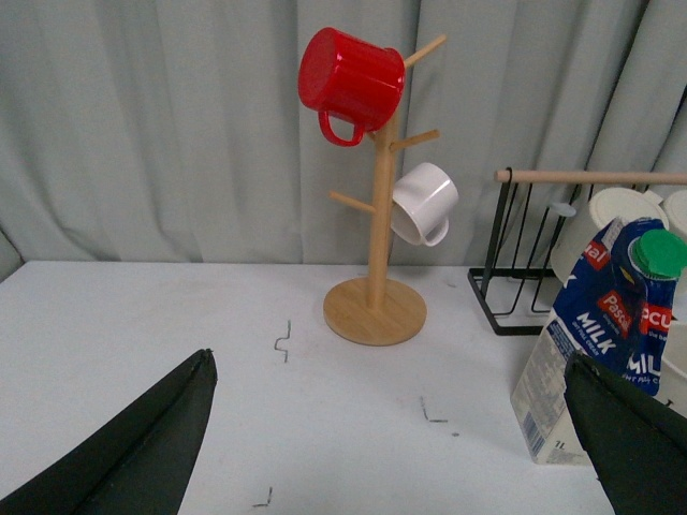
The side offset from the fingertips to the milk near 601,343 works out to 18 cm right.
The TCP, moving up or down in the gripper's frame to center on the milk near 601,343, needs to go 14 cm down.
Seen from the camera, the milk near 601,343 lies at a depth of 31 cm.
